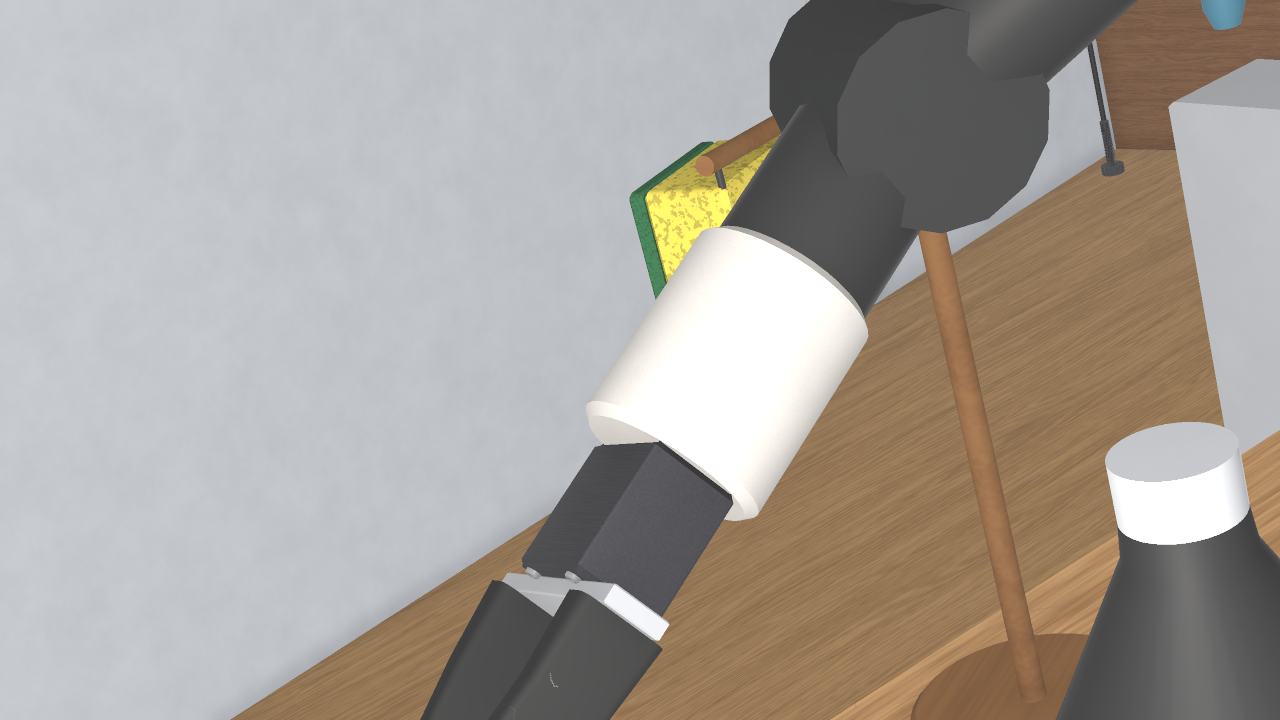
Q: For this image, determine the depth of point x=478, y=8. Give it in meters.
A: 3.43
Q: Which is nearer to us in this shot, the bolt @ x=1111, y=164 or point x=383, y=218?
A: bolt @ x=1111, y=164
Q: Between point x=936, y=699 and point x=522, y=543, which is further from where the shot was taken?
A: point x=522, y=543
Q: How far away does point x=277, y=559 sit from the point where this was shot in meters?
A: 3.26
Q: Estimate how far from the lens point x=219, y=150 is. Give it in meters.
A: 3.13
Q: dist the bolt @ x=1111, y=164 to point x=277, y=559 in meters?
A: 2.47
Q: Estimate the real-world distance between point x=522, y=543 and point x=936, y=699. Give it in meters.
A: 2.57
